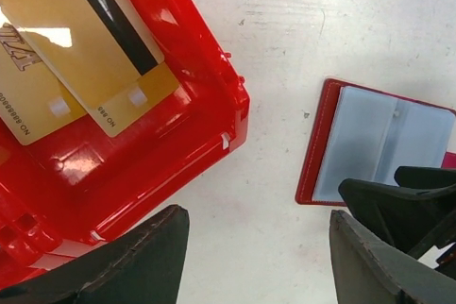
State whether the gold card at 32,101 appears to the right or left of the fingertips in the image.
left

To reach the gold card, does the red tray at 112,174 need to go left or right, judging by the image?
left

quick one: in the image, would the red tray at 112,174 go down or up to get to the gold card?
up

